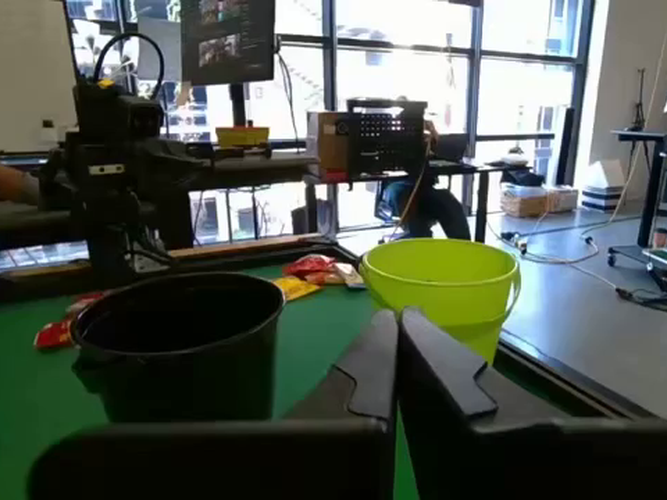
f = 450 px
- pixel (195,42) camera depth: 1.367 metres
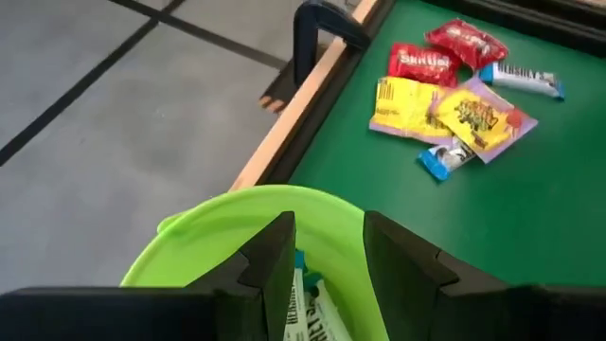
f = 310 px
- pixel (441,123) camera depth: 0.312 metres
